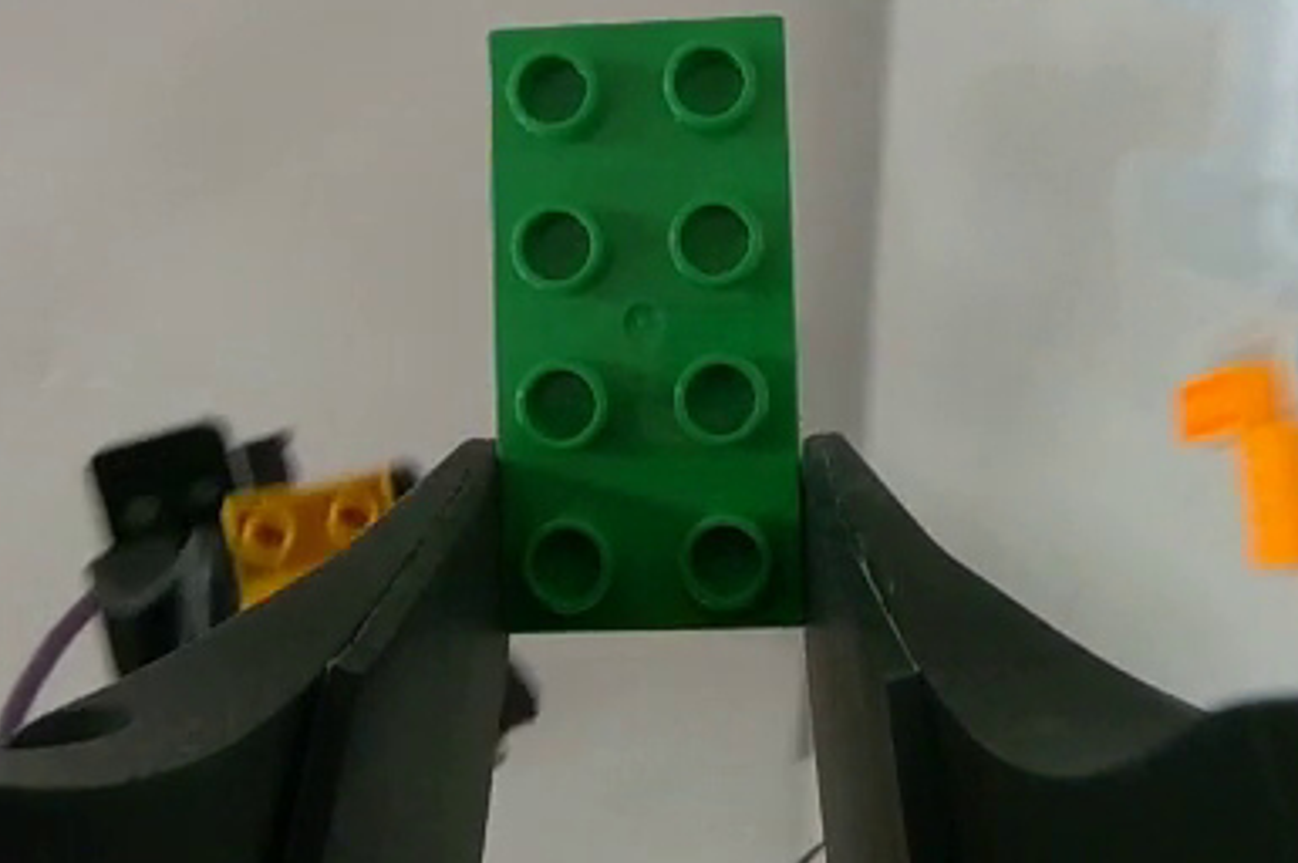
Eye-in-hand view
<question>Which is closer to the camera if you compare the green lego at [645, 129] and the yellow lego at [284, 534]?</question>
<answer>the green lego</answer>
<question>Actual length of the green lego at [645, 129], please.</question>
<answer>6.0 centimetres</answer>
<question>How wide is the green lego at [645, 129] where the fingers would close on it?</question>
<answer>3.0 centimetres</answer>
